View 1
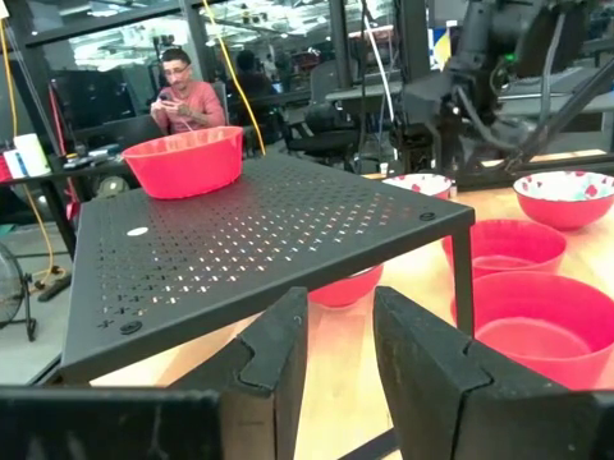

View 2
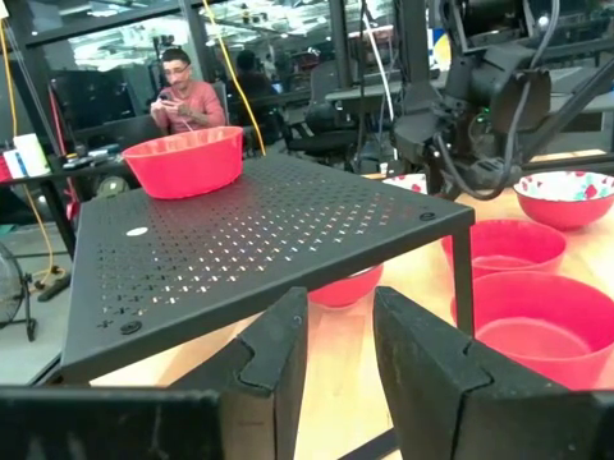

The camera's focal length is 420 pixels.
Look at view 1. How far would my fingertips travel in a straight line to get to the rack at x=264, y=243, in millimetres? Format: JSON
{"result_mm": 155}

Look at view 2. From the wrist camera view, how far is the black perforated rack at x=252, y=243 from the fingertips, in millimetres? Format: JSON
{"result_mm": 159}

